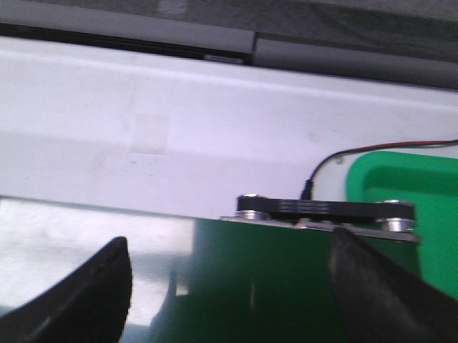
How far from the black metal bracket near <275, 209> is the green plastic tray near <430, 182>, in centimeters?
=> 15.1
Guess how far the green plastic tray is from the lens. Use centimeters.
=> 30.1
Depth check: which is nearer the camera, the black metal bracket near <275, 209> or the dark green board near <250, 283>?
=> dark green board
